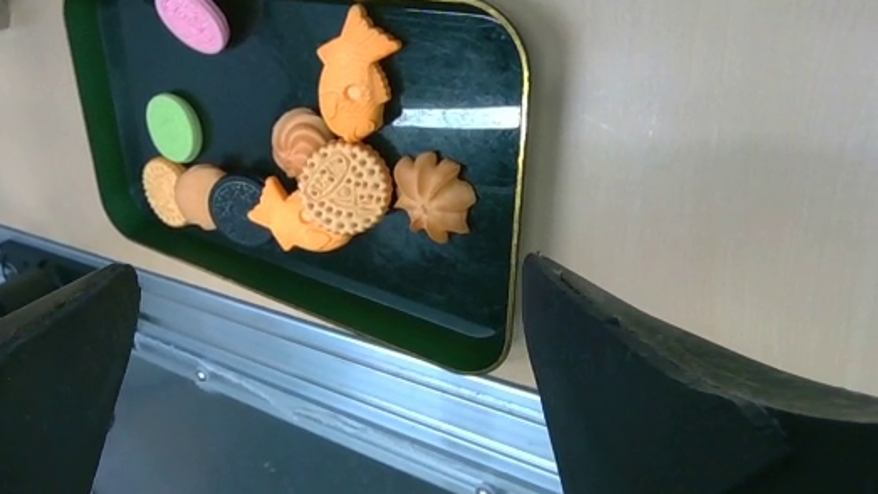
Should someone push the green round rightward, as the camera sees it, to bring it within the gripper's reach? yes
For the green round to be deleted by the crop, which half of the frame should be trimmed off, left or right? left
